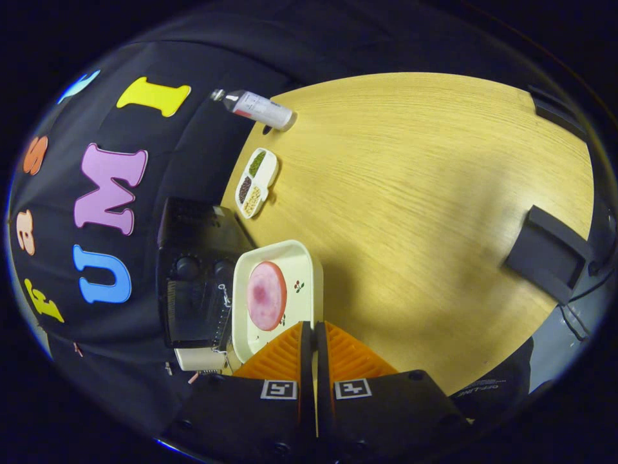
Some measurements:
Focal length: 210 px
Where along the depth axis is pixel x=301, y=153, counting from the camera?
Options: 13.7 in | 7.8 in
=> 13.7 in
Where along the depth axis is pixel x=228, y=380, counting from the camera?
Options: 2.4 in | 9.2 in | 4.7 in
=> 2.4 in
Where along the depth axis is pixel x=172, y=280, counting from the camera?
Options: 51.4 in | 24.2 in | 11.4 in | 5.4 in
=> 11.4 in
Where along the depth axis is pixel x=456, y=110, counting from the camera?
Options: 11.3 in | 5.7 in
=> 5.7 in
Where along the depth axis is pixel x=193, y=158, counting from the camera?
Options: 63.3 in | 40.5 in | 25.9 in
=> 25.9 in
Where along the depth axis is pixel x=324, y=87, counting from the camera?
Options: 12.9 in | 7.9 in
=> 12.9 in
